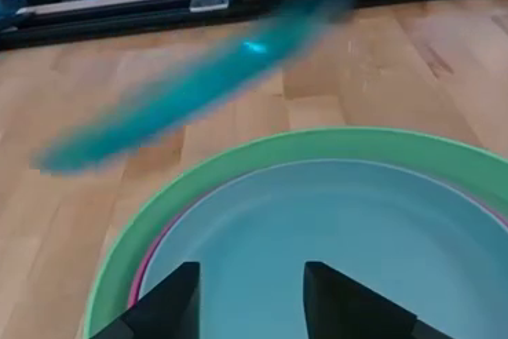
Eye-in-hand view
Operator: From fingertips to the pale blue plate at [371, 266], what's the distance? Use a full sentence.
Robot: Distance from the claw tips to the pale blue plate at [371, 266] is estimated at 0.160m.
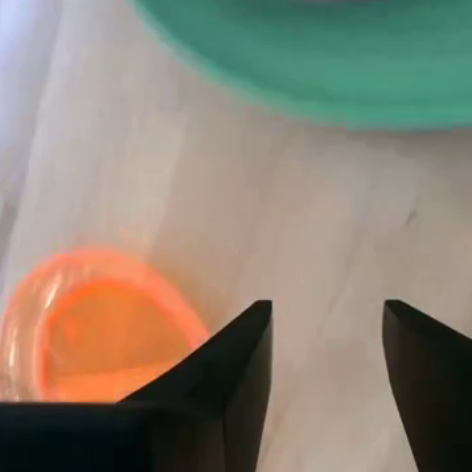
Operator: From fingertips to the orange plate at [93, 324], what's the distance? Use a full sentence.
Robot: Distance from the claw tips to the orange plate at [93, 324] is estimated at 0.176m.
